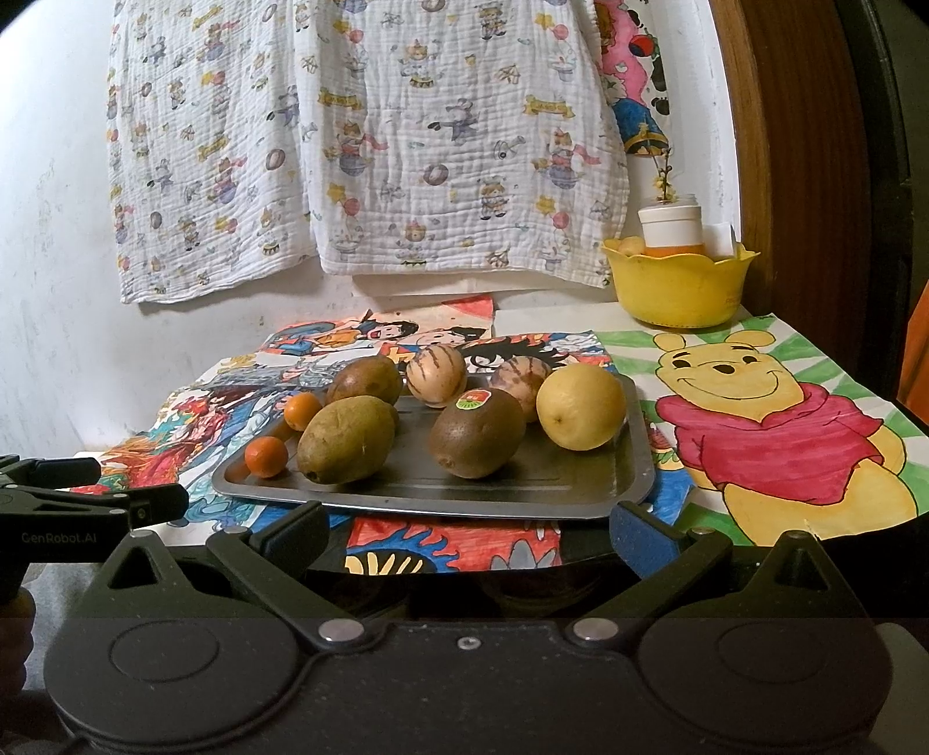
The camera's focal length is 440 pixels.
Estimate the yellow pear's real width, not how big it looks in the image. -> 5.6 cm
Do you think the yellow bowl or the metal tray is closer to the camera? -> the metal tray
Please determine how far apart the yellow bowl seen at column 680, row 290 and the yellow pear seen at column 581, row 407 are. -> 28.7 cm
